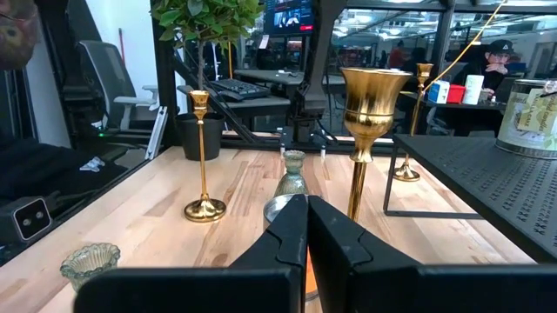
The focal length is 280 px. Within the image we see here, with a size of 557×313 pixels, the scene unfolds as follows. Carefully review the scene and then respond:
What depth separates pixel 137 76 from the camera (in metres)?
3.03

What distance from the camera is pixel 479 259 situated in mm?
378

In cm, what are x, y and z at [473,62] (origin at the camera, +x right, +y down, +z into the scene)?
(178.0, -90.5, 263.6)

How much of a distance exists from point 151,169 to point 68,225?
22.3cm

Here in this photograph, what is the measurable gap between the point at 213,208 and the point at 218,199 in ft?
0.17

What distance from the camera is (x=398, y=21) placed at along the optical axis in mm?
3315

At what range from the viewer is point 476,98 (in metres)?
2.21

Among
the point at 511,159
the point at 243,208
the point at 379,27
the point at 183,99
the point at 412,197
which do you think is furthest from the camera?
the point at 379,27

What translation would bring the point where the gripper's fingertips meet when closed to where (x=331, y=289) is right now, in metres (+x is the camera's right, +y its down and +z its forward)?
(0.002, 0.016, -0.036)

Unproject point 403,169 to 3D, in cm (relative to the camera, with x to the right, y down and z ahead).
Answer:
(26.8, 2.6, 63.4)

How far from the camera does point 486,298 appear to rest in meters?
0.04

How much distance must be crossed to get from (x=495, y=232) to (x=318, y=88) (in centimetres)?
46.0

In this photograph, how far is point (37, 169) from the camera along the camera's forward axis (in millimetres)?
457

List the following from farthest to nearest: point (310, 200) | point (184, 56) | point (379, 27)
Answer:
1. point (379, 27)
2. point (184, 56)
3. point (310, 200)

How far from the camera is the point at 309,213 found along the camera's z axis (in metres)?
0.09

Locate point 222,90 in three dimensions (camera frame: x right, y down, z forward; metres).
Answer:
(-0.262, -0.282, 1.184)

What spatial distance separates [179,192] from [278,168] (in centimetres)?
23.0

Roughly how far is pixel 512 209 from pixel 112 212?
51.8 centimetres

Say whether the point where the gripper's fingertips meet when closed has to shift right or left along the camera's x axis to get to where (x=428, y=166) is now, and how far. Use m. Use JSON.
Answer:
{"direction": "right", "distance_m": 0.160}

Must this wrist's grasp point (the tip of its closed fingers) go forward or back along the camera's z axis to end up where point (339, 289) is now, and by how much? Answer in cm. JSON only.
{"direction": "back", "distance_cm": 4.4}

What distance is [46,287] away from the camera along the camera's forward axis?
1.009 ft

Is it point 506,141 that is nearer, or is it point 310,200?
point 310,200

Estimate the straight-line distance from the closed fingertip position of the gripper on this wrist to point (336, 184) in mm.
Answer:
491

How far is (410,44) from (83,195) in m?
3.71

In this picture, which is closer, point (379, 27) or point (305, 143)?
point (305, 143)

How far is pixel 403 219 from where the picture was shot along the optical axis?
0.47 meters

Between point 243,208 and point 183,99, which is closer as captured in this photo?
point 243,208
